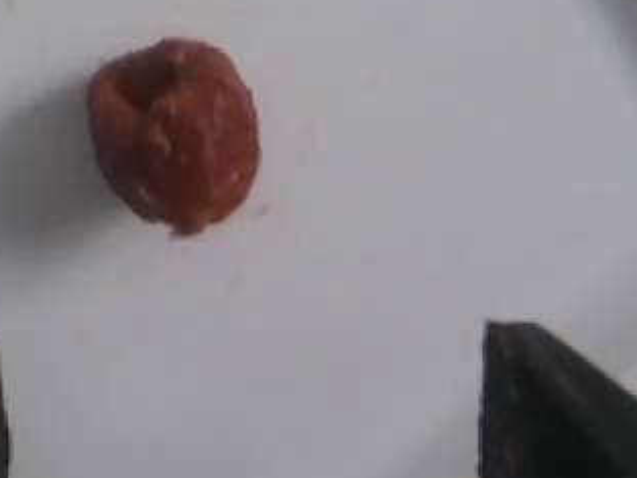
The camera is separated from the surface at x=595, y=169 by 0.19 m.
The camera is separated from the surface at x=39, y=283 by 0.17 m.
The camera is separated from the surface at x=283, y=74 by 0.17 m.
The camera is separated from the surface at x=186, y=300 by 0.18 m.
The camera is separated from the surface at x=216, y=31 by 0.16 m.
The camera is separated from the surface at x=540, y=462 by 0.10 m.
